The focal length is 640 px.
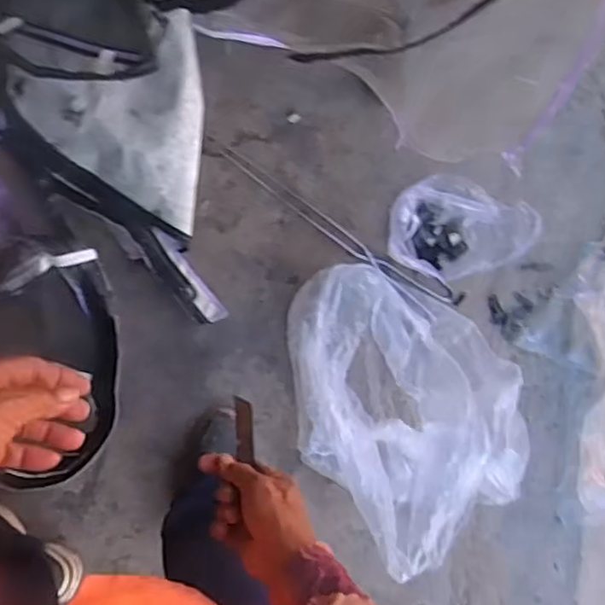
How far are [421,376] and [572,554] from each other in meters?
0.50

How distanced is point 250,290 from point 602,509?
2.754 ft

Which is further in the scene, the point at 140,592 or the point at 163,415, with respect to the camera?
the point at 163,415

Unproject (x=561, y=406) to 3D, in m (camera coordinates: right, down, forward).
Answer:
(0.532, 0.214, 1.303)

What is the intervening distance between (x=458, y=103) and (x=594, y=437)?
77.8cm

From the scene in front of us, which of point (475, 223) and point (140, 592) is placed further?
point (475, 223)

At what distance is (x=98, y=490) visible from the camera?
1.25 metres

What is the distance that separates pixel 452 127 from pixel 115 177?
631 mm

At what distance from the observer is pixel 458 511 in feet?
3.50

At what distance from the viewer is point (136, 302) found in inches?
49.07

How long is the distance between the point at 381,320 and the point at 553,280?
1.276 ft

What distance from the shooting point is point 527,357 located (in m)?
1.36

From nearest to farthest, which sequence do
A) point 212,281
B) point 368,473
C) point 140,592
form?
point 140,592 < point 368,473 < point 212,281

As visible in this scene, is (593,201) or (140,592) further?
(593,201)

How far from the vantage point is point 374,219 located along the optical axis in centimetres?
129.6

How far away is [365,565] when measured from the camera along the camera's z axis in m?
1.28

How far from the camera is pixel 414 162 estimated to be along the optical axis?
1.26 metres

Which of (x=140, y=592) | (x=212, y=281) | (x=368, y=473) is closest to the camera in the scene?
(x=140, y=592)

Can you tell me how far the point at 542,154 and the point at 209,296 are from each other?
0.76 m

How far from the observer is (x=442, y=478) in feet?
3.49

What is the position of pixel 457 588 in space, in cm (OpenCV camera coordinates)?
(31.9, 58.8, 130.6)

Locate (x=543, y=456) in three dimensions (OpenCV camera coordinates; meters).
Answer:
(0.489, 0.313, 1.286)

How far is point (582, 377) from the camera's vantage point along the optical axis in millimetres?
1296
